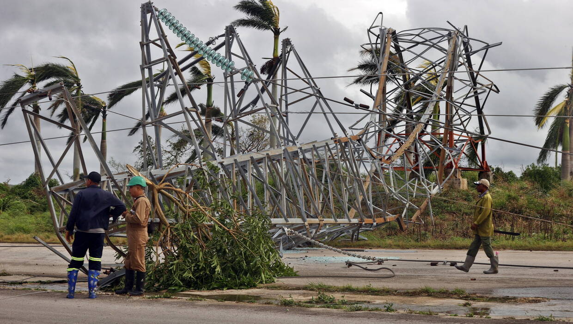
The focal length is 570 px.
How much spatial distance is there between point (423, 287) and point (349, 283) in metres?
1.44

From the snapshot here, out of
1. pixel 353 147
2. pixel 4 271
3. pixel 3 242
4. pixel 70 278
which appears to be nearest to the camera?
pixel 70 278

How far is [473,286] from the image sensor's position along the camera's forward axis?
9578 mm

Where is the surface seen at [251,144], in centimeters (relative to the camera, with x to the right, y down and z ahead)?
(-257, -126, 4138)

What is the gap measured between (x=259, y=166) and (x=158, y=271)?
6.56 m

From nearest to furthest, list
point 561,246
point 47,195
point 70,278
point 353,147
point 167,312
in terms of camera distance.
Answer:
point 167,312 → point 70,278 → point 47,195 → point 353,147 → point 561,246

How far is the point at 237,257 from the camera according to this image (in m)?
10.1

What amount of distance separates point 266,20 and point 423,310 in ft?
86.8

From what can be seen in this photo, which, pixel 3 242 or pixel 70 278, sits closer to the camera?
pixel 70 278

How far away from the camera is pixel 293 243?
18047mm

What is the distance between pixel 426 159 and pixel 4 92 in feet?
88.8

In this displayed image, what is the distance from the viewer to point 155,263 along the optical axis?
9.86 meters

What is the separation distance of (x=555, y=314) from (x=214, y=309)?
4229 mm

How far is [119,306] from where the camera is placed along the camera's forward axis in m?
7.94

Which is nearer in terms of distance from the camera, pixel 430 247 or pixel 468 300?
pixel 468 300

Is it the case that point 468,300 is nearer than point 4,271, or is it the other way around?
point 468,300

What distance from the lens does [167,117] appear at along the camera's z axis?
43.5 ft

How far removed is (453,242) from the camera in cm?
2158

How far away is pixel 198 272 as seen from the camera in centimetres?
977

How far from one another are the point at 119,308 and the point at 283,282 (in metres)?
3.74

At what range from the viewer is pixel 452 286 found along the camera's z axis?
378 inches

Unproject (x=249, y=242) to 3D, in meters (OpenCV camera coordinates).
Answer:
(-0.67, 1.46, 10.36)

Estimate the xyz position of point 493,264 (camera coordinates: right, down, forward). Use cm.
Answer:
(423, 208, 1162)
